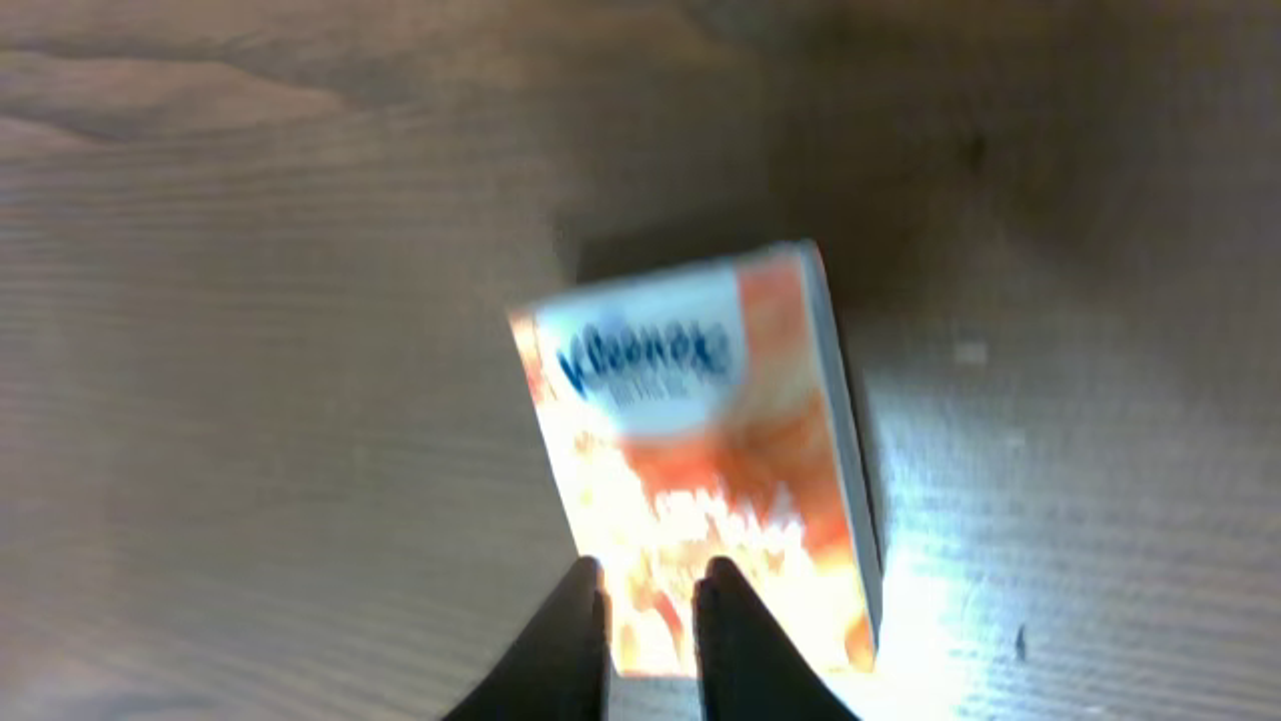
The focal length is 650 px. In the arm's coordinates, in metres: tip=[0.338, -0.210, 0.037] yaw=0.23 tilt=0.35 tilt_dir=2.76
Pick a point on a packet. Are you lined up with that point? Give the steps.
Packet: pixel (683, 359)
Going straight down, the gripper lands at: (670, 532)
Error right in the picture ≈ 0.002 m
Error up in the picture ≈ 0.030 m
Picture right, in the arm's axes = (cos(yaw), sin(yaw)) = (cos(0.23), sin(0.23)) = (0.974, 0.228)
Picture up, in the arm's axes = (-sin(yaw), cos(yaw)) = (-0.228, 0.974)
Move = error right × picture right + error up × picture up = 0.002 × (0.974, 0.228) + 0.030 × (-0.228, 0.974) = (-0.005, 0.030) m
Goal = tip + move = (0.338, -0.210) + (-0.005, 0.030) = (0.333, -0.180) m
Distance to move = √((-0.005)² + 0.030²) = 0.030 m
Lined up (within 0.02 m)? 0.030 ≥ 0.02, so no
